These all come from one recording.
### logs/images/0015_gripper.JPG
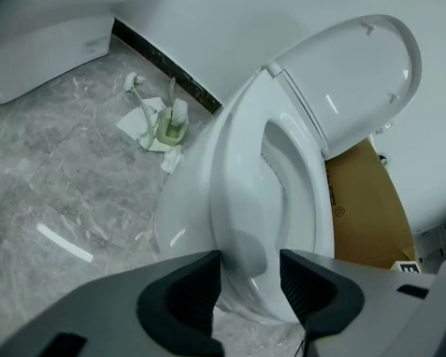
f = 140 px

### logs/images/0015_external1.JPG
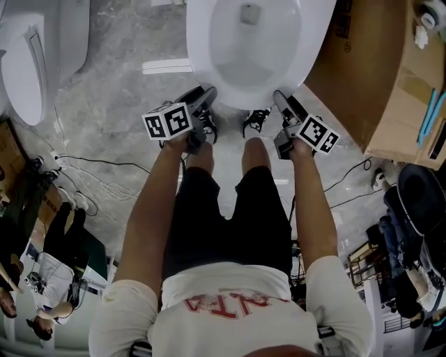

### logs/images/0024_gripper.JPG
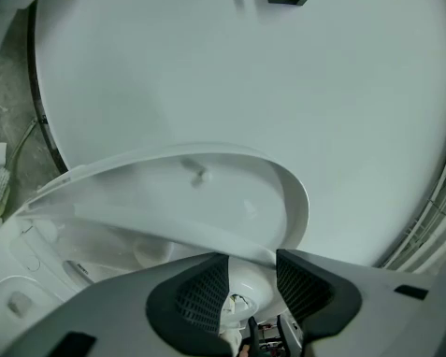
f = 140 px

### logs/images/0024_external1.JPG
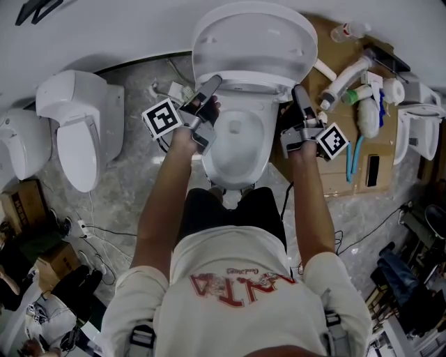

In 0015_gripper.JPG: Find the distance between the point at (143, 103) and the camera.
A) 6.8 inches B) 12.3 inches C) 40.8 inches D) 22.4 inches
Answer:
D) 22.4 inches
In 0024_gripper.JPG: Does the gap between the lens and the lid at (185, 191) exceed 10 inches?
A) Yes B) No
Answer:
B) No
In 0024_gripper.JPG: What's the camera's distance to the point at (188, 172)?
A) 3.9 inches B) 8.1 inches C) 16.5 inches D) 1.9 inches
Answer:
B) 8.1 inches
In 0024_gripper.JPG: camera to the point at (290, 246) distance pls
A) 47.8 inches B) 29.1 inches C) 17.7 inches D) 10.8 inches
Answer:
D) 10.8 inches
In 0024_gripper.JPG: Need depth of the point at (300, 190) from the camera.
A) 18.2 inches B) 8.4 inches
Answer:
B) 8.4 inches
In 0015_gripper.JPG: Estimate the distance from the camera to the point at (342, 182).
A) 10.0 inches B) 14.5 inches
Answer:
B) 14.5 inches
